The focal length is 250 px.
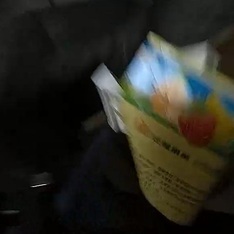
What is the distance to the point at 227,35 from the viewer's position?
0.355 metres

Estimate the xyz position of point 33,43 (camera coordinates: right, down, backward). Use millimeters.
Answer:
(-62, -48, -166)

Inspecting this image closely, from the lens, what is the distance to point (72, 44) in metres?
0.186

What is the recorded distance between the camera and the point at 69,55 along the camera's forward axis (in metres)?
0.196

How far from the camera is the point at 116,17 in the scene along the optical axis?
177mm

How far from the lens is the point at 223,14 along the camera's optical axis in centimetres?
27.6

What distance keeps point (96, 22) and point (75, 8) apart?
0.98 inches

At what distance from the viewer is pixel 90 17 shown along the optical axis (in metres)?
0.165

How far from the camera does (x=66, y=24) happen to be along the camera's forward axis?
0.532 feet

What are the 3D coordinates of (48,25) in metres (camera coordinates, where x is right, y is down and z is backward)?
(-0.050, -0.058, -0.157)

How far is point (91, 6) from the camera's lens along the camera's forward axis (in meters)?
0.155

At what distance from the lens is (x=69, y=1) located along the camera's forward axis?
0.467ft

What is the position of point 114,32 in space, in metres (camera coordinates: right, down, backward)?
(-0.004, -0.067, -0.192)

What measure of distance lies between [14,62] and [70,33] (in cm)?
4.8
